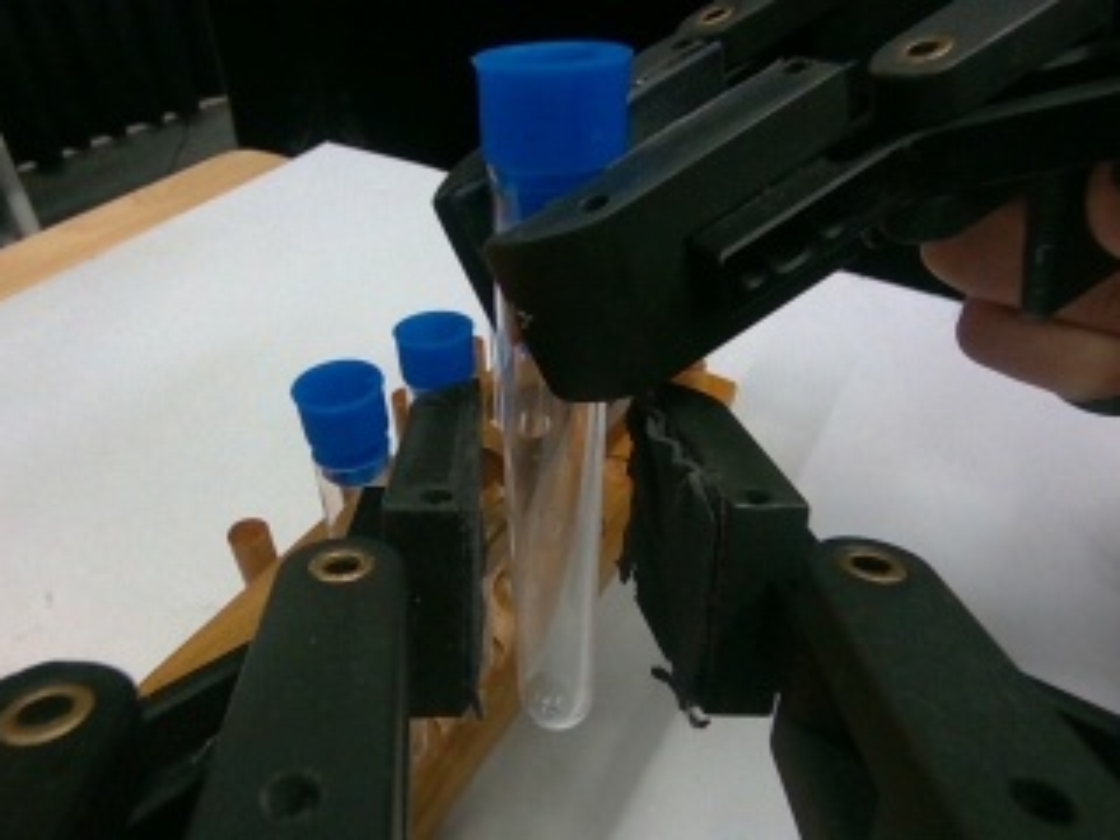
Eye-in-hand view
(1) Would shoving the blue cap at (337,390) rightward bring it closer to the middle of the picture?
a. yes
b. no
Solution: a. yes
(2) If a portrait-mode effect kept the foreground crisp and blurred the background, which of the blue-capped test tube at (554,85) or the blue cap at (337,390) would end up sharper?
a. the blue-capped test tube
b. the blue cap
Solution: a. the blue-capped test tube
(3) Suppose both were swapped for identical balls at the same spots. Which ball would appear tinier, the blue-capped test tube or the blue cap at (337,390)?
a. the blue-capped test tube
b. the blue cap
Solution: b. the blue cap
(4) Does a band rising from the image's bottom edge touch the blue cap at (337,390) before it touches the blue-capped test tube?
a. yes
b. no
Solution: a. yes
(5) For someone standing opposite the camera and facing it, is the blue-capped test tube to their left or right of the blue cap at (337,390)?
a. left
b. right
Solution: a. left
